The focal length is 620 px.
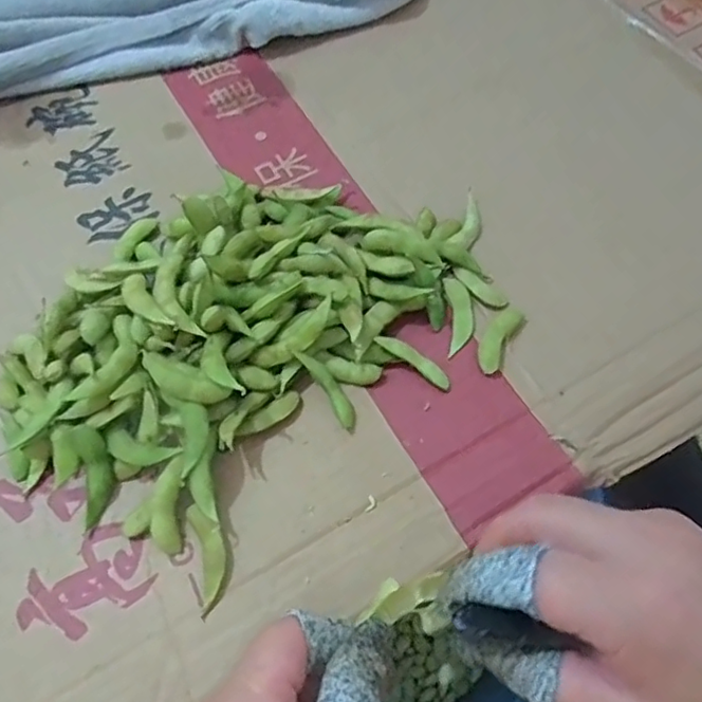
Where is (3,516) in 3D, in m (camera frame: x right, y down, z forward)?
(-0.163, 0.078, 0.293)

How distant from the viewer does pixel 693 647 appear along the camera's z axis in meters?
0.191

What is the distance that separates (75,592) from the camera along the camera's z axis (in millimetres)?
277

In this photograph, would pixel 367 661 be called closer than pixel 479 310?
Yes

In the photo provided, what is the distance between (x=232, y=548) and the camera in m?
0.283

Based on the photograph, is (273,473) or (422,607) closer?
(422,607)

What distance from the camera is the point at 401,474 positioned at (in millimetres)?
296

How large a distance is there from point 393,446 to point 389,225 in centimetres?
11.8

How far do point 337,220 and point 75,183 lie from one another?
0.168 metres

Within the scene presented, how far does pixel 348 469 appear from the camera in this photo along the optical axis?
299mm

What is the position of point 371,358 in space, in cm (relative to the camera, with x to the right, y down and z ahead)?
(1.0, 0.4, 31.4)

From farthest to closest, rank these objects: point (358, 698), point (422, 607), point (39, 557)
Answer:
point (39, 557) → point (422, 607) → point (358, 698)

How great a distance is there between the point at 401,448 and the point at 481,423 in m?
0.042

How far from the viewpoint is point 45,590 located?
277mm

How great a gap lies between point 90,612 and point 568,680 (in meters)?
0.198

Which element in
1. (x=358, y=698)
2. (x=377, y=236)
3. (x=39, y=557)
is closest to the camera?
(x=358, y=698)

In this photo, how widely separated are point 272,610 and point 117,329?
0.154 meters

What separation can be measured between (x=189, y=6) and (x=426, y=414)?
12.53 inches

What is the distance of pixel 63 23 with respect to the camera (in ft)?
1.358

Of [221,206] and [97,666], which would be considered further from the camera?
[221,206]

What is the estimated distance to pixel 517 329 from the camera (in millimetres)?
324

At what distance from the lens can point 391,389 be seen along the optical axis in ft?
1.033

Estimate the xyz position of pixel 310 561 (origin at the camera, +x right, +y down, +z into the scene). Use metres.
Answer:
(-0.018, 0.094, 0.279)
